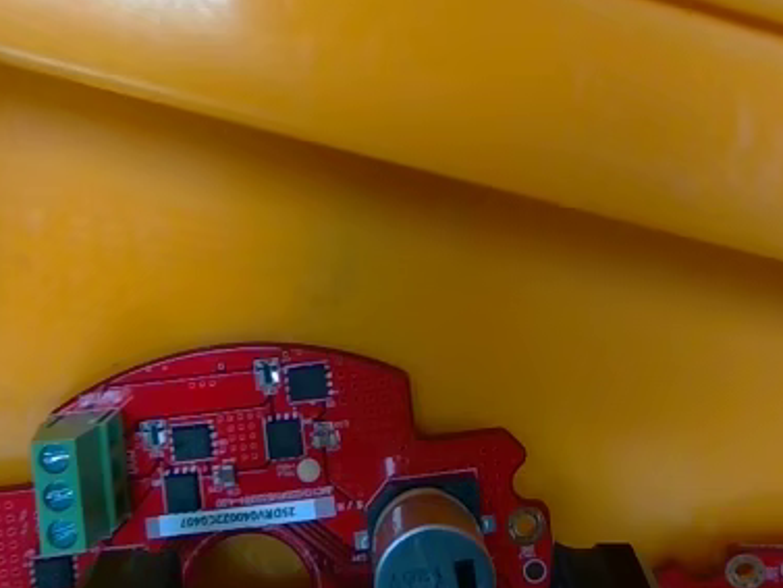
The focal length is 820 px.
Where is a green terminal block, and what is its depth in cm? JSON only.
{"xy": [77, 478], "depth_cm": 10.8}
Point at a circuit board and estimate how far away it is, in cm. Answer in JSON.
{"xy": [312, 458], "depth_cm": 12.3}
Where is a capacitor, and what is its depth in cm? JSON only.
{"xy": [430, 562], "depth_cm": 10.7}
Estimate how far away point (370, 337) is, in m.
0.12
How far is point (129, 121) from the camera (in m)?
0.12
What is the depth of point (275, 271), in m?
0.12
